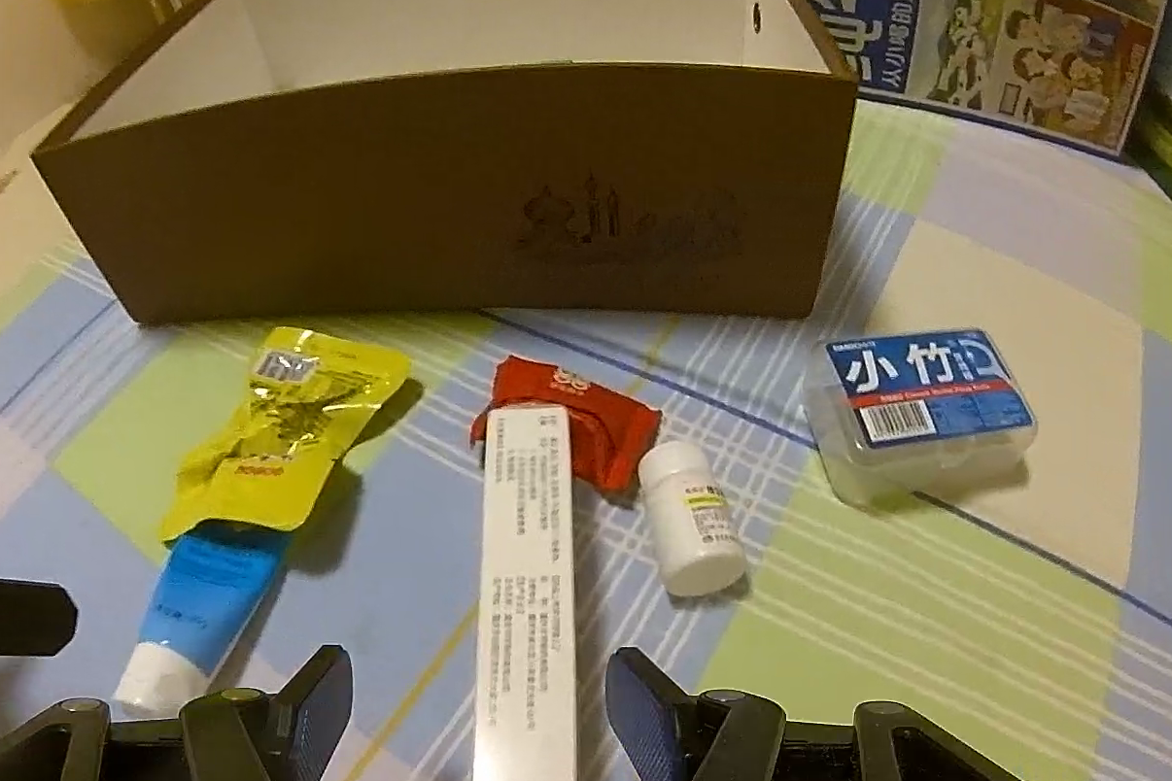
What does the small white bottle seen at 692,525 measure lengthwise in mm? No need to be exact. 54
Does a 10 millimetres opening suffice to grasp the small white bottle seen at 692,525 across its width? No.
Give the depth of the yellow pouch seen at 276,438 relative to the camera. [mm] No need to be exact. 272
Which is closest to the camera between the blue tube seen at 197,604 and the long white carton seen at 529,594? long white carton
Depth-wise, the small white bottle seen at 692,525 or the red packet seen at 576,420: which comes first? small white bottle
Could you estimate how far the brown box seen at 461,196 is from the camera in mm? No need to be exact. 267
